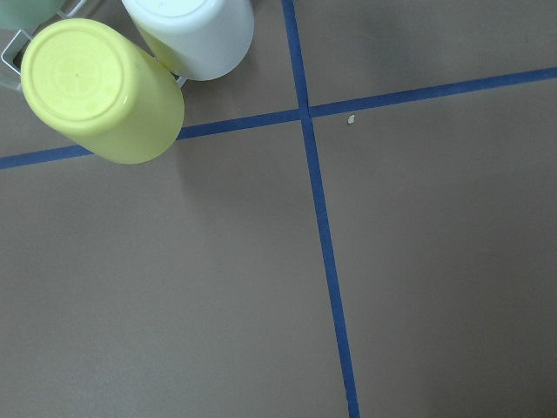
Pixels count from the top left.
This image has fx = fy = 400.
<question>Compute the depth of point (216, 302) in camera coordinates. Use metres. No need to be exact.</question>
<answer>0.36 m.</answer>
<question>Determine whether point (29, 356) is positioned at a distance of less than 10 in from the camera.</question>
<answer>No.</answer>
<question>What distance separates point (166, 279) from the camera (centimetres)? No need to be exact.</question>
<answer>36 cm.</answer>
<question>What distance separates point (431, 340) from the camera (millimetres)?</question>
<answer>370 mm.</answer>
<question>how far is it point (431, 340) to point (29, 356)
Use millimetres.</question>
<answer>364 mm.</answer>
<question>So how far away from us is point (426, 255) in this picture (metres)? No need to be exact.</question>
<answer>0.37 m.</answer>
